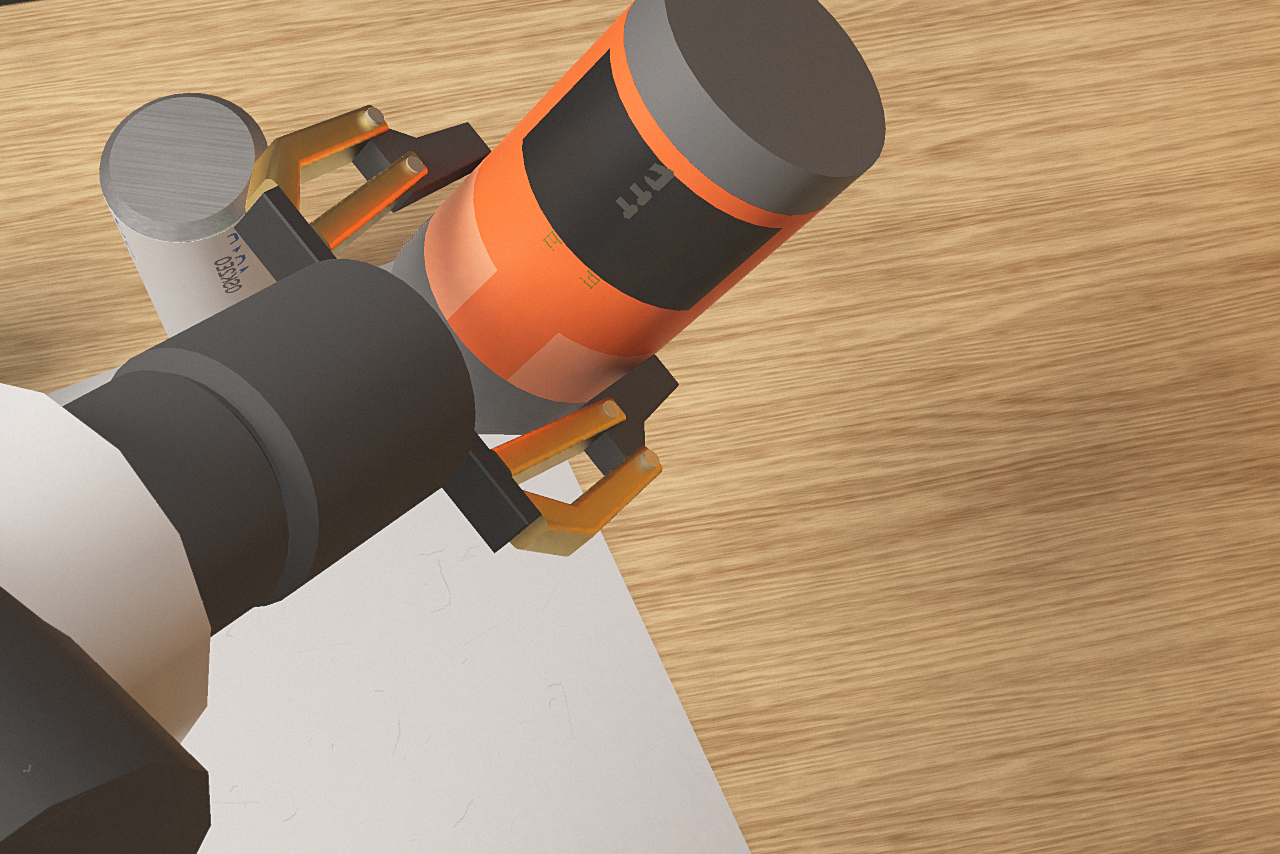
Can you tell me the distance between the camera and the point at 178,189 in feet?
2.12

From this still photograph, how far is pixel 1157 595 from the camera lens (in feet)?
2.42

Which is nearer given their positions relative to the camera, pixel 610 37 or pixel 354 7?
pixel 610 37

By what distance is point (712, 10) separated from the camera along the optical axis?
46.5cm

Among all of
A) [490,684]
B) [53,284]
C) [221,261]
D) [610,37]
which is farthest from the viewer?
[53,284]

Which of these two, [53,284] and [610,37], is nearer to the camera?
[610,37]

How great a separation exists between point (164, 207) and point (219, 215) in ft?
0.06

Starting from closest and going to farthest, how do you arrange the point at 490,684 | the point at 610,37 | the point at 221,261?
1. the point at 610,37
2. the point at 221,261
3. the point at 490,684

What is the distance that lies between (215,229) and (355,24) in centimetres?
21.0

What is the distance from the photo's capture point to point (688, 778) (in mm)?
711

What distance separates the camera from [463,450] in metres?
0.45

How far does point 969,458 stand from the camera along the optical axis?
75.9 cm

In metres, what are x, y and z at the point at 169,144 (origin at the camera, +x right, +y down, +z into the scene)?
(-0.146, -0.088, 0.652)

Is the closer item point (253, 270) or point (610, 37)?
point (610, 37)

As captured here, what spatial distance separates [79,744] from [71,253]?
0.51m

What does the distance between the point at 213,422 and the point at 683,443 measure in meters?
0.38

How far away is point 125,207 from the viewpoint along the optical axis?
64.4 centimetres

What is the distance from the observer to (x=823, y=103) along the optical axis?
47.3 centimetres

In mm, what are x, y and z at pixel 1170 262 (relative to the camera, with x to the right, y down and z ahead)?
(200, -62, 791)

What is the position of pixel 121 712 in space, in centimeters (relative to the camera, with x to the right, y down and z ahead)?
(-8.0, 4.4, 32.1)

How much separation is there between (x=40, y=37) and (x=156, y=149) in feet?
0.67

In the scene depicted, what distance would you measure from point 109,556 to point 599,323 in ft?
0.56

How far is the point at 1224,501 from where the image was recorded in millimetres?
753
